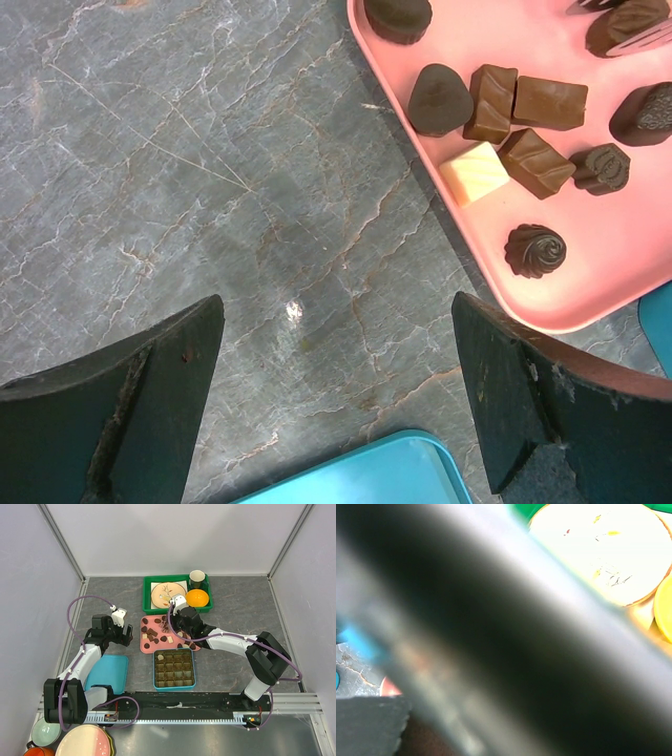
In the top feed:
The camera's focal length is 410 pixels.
Query: The chocolates at (494, 99) — how far ahead of the fingertips along the approach axis, in metres? Round it.
Result: 0.11 meters
Query: Would the gripper have to move left or right to meet the chocolates at (494, 99)?
Result: right
Query: What advance is still needed to bring the fingertips level with the tray at (619, 262), in metres? Round it.
Result: 0.06 meters
Query: Tell me the sideways offset of the tray at (619, 262) relative to the end effector. Give it in metres. Round it.
Result: 0.15 meters to the right
